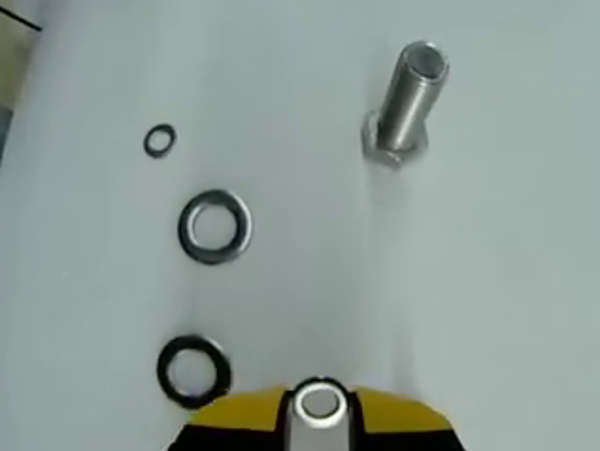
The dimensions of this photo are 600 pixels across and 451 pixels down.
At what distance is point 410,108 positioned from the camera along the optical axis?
14.7cm

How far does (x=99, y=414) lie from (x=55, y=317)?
0.054m

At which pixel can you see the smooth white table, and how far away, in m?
[593, 191], 0.183 m

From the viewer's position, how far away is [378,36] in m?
0.209

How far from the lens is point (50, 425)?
0.162 metres

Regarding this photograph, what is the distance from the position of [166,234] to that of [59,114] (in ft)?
0.364

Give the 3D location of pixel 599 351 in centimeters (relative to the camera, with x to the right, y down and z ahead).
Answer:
(15.8, 6.8, 16.1)

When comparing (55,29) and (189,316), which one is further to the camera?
(55,29)

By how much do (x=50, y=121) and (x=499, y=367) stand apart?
280 millimetres

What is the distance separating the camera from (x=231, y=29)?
21.3 centimetres

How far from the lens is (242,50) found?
8.20 inches

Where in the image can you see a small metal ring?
[321,404]

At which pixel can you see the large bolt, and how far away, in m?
(408, 97), 0.140 m

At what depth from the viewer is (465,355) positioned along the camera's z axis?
16.6cm

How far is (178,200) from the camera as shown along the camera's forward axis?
0.616ft

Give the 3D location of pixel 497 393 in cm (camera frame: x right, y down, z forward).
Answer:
(9.2, 7.9, 16.0)

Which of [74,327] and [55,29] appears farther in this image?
[55,29]

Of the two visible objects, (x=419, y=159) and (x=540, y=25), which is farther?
(x=540, y=25)

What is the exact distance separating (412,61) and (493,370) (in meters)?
0.140

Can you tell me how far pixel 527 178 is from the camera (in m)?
0.185
